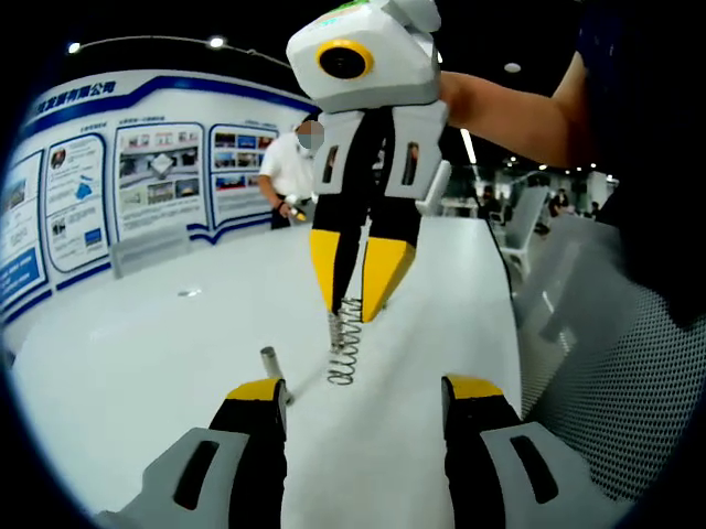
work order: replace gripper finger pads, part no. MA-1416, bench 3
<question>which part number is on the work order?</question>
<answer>MA-1416</answer>
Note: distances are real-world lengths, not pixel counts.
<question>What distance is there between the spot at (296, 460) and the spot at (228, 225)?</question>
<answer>approximately 2.459 m</answer>
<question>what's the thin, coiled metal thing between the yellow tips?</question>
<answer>a spring</answer>
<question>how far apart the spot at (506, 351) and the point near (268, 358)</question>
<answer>approximately 0.244 m</answer>
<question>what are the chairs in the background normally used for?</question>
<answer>sitting on</answer>
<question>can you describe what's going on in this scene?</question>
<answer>a hand-held gripper with yellow-tipped jaws is holding a small metal item over a white table, while another pair of gripper jaws sits open at the bottom of the view. someone in a white top stands on the far side of the table near display boards with text and photos. the rest of the room looks like a dark-ceilinged office with chairs and a few people.</answer>
